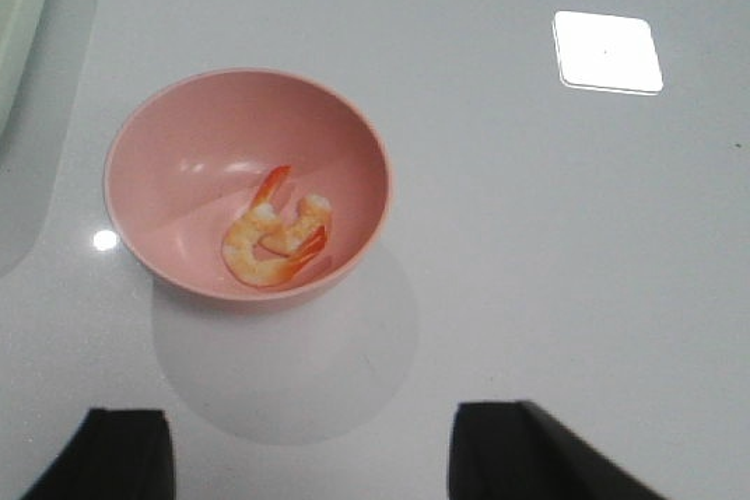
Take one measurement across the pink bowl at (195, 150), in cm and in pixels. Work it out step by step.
Physical span: about 13.2 cm
Edges: (105, 175), (390, 195)
Span in pixels = sqrt((390 - 105)^2 + (195 - 175)^2) = 286 px
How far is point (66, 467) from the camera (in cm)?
10.1
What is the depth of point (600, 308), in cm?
36.3
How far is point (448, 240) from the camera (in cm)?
38.0
